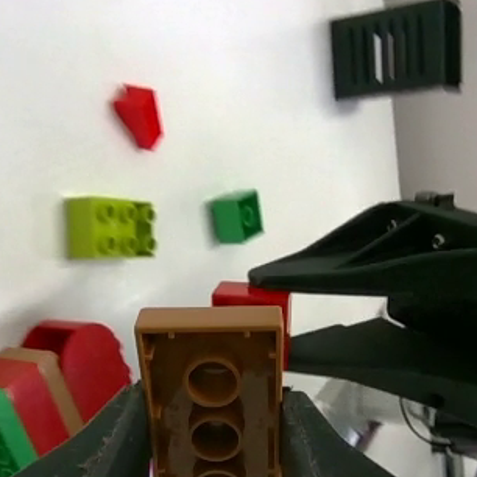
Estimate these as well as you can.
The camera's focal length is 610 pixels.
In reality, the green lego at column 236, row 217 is 0.03 m wide.
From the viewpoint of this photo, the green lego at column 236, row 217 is 0.42 m away.
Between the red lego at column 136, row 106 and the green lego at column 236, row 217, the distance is 0.11 m.
